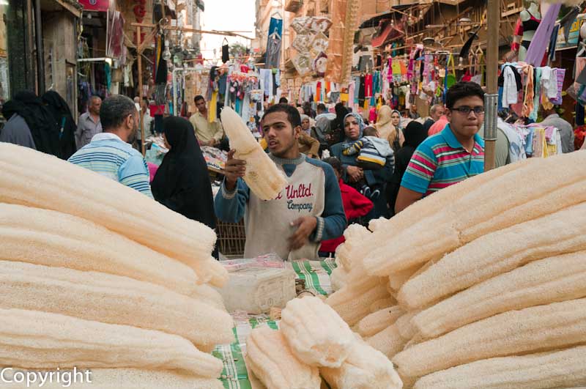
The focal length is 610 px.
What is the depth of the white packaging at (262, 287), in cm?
245.9
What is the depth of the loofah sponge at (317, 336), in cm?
154.5
